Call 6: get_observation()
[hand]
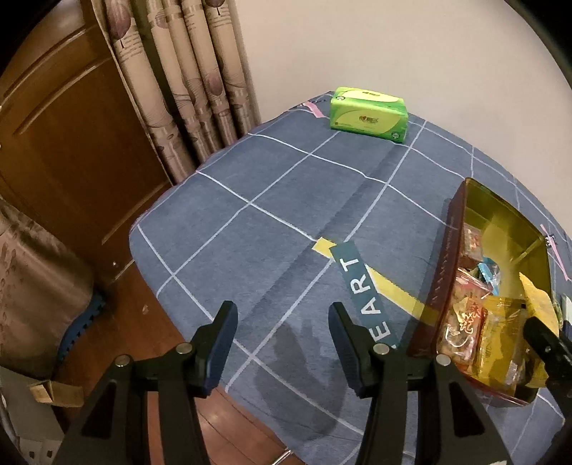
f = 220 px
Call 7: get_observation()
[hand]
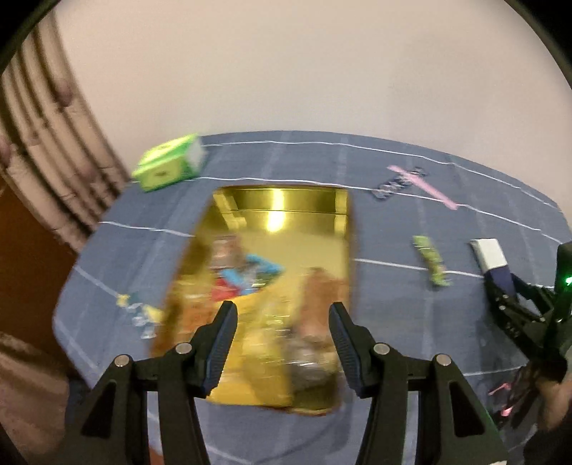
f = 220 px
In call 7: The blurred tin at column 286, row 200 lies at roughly 11.2 inches from the camera.
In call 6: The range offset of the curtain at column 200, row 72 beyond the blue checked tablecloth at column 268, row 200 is 9.6 inches.
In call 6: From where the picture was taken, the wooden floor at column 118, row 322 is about 28.6 inches away.
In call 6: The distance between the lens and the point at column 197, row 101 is 22.2 inches.
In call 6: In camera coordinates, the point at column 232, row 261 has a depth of 8.8 inches.
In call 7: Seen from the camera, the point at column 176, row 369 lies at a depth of 2.4 inches.
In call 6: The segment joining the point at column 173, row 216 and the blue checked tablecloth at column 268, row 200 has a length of 5.2 inches.
